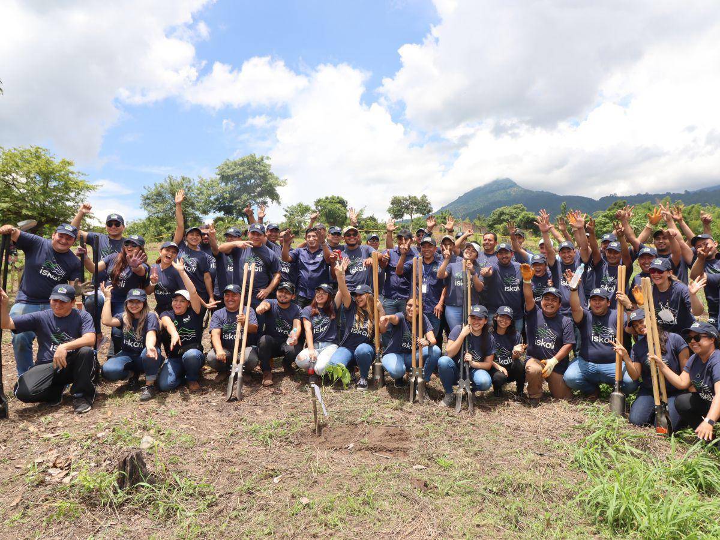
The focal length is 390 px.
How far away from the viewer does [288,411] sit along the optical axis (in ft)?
17.2

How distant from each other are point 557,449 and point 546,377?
4.15 feet

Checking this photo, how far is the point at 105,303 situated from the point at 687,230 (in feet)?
28.6

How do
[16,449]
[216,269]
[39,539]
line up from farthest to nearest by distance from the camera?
[216,269], [16,449], [39,539]

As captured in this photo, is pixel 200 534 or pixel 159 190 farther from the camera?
pixel 159 190

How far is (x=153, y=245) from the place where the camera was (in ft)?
100

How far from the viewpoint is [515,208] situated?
76.3 metres

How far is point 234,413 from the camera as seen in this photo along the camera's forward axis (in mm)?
5184

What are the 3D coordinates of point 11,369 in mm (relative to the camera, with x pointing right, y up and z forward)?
(-6031, -1730, 6699)

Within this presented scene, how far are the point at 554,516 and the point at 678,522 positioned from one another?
0.90 meters

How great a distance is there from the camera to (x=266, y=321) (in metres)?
6.39

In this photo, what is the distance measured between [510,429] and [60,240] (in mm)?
6566

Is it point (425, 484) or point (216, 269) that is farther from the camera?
point (216, 269)

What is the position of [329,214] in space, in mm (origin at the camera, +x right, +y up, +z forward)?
(-4400, 8060, 56188)

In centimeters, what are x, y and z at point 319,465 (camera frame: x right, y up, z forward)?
(-42, -204, 403)

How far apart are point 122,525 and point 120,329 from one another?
3396 millimetres

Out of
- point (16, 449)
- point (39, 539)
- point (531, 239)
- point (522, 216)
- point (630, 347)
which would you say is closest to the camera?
point (39, 539)

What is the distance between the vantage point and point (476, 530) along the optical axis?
3.21m

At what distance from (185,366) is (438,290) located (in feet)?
14.0

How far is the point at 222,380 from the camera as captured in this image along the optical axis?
20.2 ft

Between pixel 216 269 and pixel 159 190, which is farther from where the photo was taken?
pixel 159 190

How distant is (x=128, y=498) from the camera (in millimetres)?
3484

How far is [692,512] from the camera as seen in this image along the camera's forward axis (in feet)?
10.1
